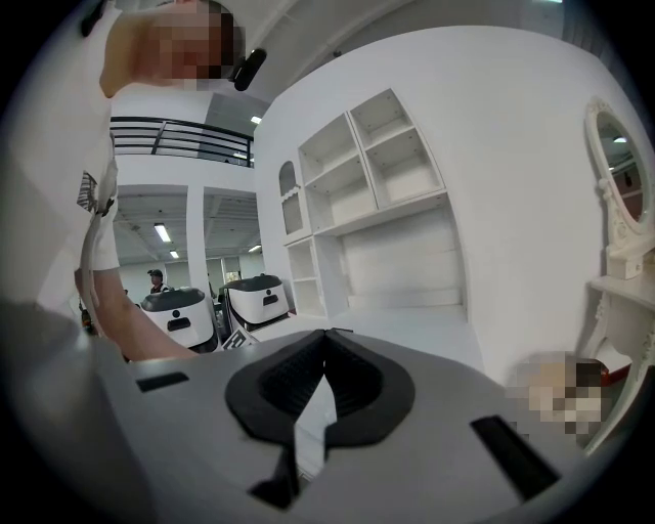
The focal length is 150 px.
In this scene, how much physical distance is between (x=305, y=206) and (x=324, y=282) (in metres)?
0.472

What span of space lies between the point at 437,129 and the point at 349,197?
66.7 cm

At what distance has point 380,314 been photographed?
0.788m

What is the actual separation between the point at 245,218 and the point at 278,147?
2.055 metres

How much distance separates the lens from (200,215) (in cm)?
155.4

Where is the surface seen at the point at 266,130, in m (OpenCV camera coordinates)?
(-0.905, -1.878, 1.841)

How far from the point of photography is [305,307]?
1.076 meters

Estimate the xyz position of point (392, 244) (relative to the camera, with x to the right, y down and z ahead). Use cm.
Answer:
(38.7, -7.4, 87.8)

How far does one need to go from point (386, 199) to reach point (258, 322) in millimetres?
1339

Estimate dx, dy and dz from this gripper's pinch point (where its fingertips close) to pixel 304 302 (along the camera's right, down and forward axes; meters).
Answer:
(-0.158, 0.279, 0.975)

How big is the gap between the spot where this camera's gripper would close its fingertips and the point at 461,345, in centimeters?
53.0

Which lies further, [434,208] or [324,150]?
[324,150]

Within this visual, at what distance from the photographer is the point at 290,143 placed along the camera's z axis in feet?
4.731

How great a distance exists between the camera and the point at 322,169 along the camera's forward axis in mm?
1097

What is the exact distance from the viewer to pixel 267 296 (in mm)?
1345

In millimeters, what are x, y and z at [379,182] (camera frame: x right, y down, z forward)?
(256, -365, 703)

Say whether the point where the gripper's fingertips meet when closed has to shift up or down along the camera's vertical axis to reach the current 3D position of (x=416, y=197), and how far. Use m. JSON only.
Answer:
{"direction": "up", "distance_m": 0.288}

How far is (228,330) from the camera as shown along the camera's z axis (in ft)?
4.276

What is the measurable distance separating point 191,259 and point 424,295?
86.80 inches

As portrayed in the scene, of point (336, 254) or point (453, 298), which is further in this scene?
point (336, 254)

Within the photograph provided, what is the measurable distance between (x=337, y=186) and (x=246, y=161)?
7.243 feet

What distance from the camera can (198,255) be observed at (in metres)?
1.496

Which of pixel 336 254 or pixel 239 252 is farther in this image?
pixel 239 252

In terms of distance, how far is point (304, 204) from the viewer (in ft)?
2.965

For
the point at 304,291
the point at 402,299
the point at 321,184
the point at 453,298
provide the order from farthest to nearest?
the point at 304,291 → the point at 321,184 → the point at 402,299 → the point at 453,298

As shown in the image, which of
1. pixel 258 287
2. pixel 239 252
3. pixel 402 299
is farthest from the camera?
pixel 239 252

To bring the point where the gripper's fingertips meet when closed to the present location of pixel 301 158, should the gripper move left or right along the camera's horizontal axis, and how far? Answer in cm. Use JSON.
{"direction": "left", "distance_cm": 16.6}
